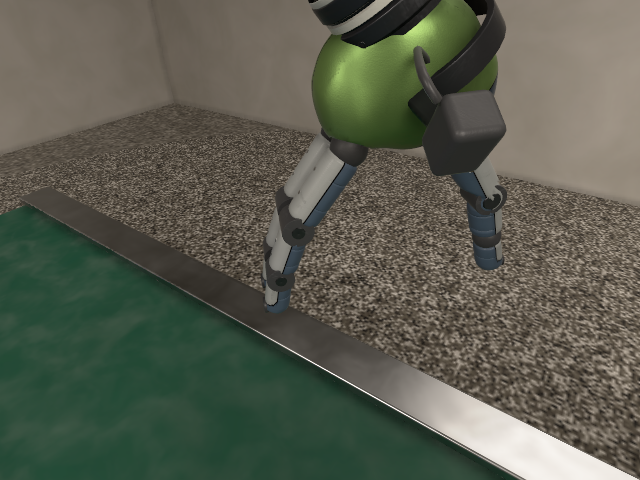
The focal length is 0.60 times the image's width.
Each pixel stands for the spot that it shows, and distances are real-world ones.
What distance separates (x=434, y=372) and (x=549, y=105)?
163.7 centimetres

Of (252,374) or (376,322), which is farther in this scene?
(376,322)

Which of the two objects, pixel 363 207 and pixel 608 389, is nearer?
pixel 608 389

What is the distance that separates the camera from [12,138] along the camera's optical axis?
282.5 cm

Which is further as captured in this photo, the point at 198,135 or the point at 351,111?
the point at 198,135

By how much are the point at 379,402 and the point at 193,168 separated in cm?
245.3

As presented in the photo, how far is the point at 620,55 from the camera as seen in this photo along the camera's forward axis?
1.80 m

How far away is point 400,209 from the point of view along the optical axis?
81.40 inches

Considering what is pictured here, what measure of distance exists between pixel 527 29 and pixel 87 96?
3.16m

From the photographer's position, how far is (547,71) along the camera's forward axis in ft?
6.54

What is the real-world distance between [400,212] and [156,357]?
69.72 inches

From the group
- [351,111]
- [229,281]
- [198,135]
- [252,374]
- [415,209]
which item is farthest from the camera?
[198,135]

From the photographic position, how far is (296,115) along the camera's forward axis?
3044 mm

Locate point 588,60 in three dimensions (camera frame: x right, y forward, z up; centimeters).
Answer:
(129.5, 187.9, 86.6)

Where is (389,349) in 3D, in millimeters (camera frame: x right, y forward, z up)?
(234, 1313, -369)

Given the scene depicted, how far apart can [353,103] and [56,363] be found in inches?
15.64

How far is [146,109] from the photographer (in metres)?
3.61

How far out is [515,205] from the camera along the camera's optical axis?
2079mm

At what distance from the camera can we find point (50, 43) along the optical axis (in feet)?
9.30

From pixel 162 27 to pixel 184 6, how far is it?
38.4cm

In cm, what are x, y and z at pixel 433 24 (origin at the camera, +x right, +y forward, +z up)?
(4.5, 15.5, 8.6)

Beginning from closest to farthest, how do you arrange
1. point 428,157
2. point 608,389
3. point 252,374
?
point 428,157
point 252,374
point 608,389

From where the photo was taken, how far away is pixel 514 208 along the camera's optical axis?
2054mm
